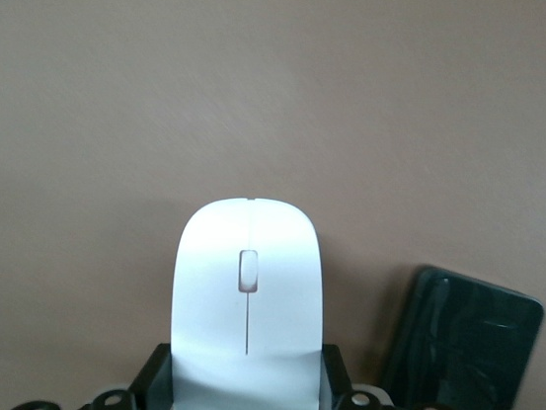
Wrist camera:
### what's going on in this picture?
a white computer mouse sits at the gripper on a plain brownish surface, with a dark, glossy, phone-like object off to the right.

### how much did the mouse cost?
i can't tell its price from a photo.

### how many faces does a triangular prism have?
five faces

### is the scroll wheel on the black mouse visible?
yes, but the mouse is white

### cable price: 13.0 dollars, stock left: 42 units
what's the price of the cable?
13.0 dollars

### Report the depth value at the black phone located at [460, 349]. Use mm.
209 millimetres

